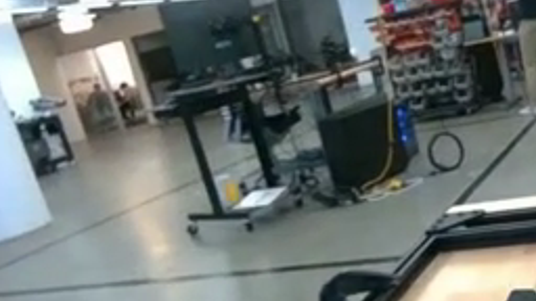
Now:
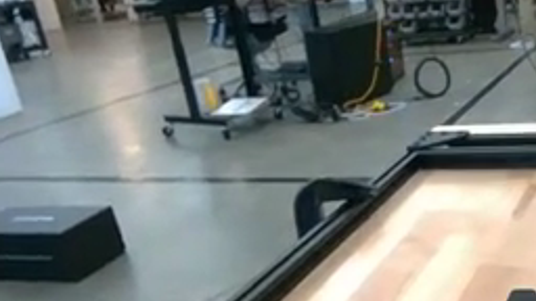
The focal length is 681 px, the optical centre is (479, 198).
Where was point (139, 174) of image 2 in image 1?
[167, 274]
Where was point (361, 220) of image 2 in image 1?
out of view
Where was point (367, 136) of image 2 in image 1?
[387, 215]
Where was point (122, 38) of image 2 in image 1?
[144, 142]
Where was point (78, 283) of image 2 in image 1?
out of view
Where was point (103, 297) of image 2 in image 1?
out of view
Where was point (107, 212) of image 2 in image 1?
out of view
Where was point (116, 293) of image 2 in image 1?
out of view
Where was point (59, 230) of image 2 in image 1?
out of view
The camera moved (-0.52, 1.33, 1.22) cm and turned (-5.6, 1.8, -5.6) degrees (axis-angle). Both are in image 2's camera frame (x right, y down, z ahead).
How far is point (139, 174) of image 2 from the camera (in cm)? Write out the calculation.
In image 1: (167, 274)
Lens distortion: small
Without the rotation = (167, 274) rotated by (5.6, -1.8, 5.6) degrees = (139, 176)
Shift in y = 176 - 174 = 2 px, too small to triangulate
Estimated depth ≈ 361.1 cm
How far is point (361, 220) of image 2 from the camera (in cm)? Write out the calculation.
In image 1: out of view, so can't triangulate
Estimated depth ≈ 65.2 cm
